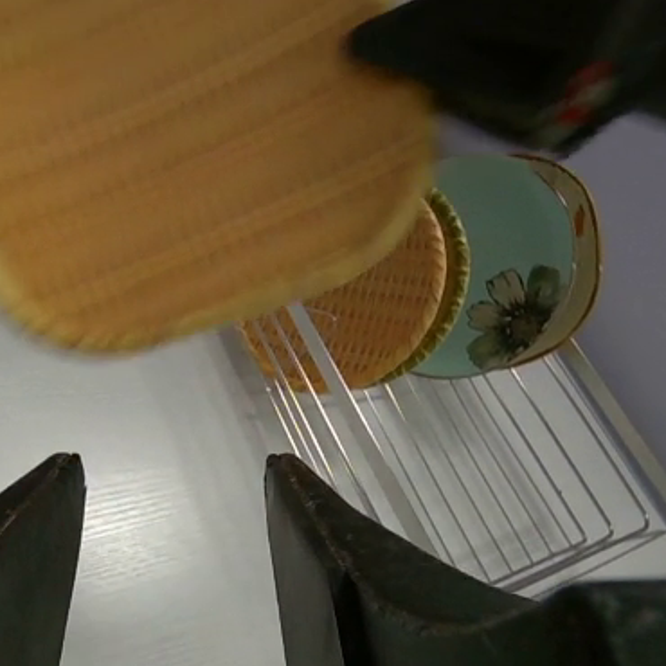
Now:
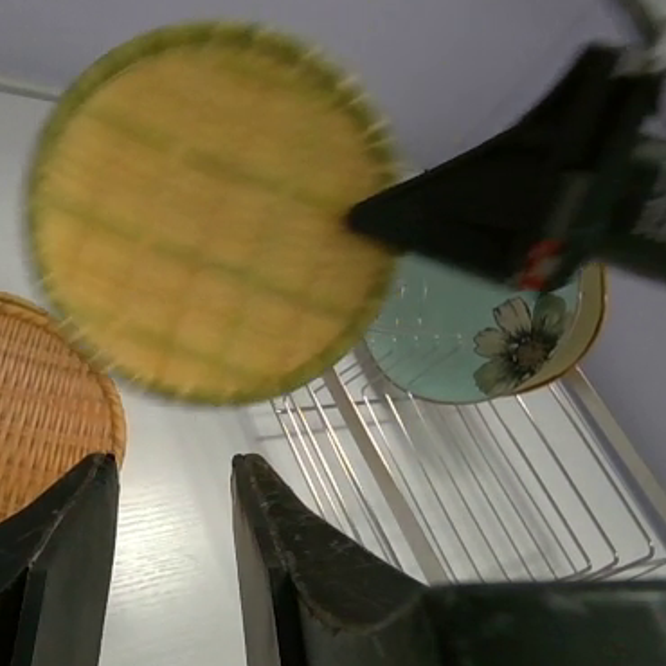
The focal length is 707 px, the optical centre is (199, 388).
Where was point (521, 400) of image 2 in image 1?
[515, 373]
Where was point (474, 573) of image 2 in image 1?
[468, 547]
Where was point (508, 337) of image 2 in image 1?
[501, 310]
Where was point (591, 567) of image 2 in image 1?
[586, 540]
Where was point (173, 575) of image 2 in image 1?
[166, 560]
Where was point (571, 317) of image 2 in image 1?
[565, 289]
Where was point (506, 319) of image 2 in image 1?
[500, 291]
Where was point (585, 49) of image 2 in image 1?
moved
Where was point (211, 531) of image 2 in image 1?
[203, 515]
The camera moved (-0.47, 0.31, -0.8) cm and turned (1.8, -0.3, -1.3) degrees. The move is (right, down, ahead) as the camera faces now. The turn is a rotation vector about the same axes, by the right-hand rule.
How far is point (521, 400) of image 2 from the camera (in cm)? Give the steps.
Match in image 1: (515, 373)
Lens distortion: small
With the camera's turn undone = (515, 373) rotated by (-1.8, 0.3, 1.3) degrees = (519, 402)
Shift in x = 519 - 521 = -2 px, too small to triangulate
Depth ≈ 77.7 cm
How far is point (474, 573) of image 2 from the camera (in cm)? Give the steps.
Match in image 1: (468, 547)
Lens distortion: small
With the camera's turn undone = (468, 547) rotated by (-1.8, 0.3, 1.3) degrees = (470, 577)
Shift in x = 470 - 474 = -4 px, too small to triangulate
Depth ≈ 58.6 cm
